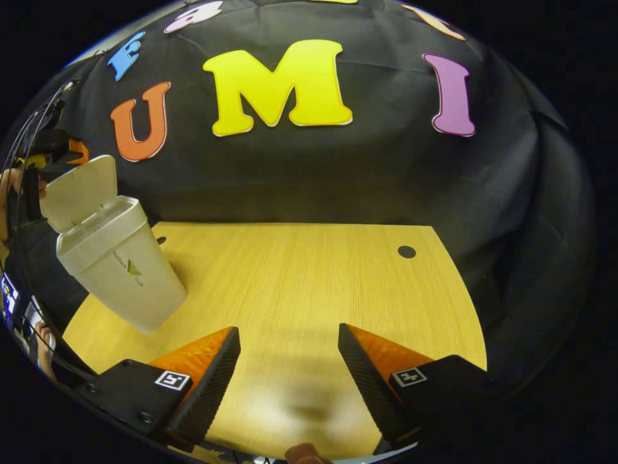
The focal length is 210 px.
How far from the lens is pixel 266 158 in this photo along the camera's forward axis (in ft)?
1.712

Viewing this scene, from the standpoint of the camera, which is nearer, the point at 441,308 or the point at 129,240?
the point at 129,240

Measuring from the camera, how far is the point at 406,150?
476mm

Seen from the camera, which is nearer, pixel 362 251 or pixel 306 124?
pixel 306 124

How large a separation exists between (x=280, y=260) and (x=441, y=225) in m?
0.572

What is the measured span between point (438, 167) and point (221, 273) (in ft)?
2.313

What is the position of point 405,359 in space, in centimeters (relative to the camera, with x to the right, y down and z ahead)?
(5.6, 7.8, 8.4)

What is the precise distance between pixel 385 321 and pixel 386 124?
20.68 inches

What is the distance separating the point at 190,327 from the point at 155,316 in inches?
3.62

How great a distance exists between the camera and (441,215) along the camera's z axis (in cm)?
60.6

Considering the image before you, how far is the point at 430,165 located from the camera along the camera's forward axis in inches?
19.56

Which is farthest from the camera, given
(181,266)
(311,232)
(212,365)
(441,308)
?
(311,232)

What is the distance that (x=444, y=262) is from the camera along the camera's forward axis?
0.512 m

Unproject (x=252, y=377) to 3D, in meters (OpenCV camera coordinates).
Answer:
(-0.092, 0.296, 0.270)

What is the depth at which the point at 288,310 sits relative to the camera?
0.411 m

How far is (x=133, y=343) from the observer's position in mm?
279

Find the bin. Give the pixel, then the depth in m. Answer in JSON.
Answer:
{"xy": [123, 273], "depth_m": 0.255}

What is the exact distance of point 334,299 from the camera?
43.5cm
